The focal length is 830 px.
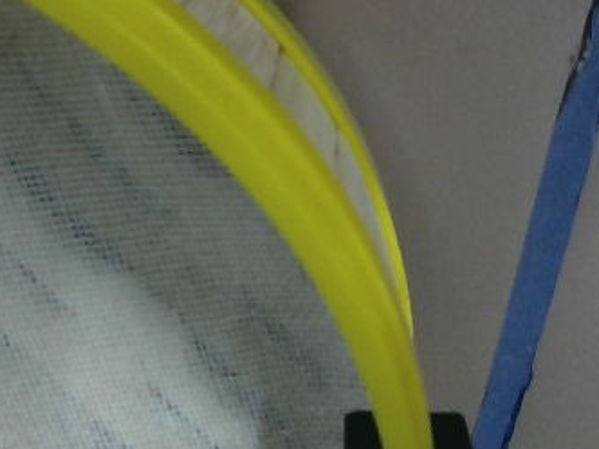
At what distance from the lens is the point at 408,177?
0.189 meters

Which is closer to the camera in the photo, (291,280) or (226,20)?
(226,20)

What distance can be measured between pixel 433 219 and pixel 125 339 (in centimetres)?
7.5

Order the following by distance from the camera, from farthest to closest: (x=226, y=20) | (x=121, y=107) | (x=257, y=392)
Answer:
(x=257, y=392) → (x=121, y=107) → (x=226, y=20)

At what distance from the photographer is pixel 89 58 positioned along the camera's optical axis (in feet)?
0.513

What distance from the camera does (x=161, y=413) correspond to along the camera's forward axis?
0.196m

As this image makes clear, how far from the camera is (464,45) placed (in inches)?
6.87

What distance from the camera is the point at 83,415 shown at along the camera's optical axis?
7.80 inches

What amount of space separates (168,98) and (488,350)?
0.406ft

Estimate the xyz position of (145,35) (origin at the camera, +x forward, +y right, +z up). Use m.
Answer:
(0.107, -0.020, 0.024)

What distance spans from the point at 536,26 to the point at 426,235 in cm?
5.4

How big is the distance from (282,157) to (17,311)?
98mm

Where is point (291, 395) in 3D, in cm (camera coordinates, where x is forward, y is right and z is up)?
(18.6, -0.2, -3.7)

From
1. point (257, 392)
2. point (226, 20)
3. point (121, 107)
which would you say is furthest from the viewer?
point (257, 392)

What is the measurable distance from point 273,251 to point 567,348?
8.2 cm

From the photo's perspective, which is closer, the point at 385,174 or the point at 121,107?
the point at 121,107

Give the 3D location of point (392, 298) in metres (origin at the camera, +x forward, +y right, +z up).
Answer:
(0.135, 0.015, -0.012)

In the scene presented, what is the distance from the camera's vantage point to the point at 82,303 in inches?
7.43

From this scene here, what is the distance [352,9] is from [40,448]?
12.3cm

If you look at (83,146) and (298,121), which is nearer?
(298,121)

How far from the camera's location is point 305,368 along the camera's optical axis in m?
0.182

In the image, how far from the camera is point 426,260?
0.197m

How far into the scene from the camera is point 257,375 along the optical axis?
0.187 m
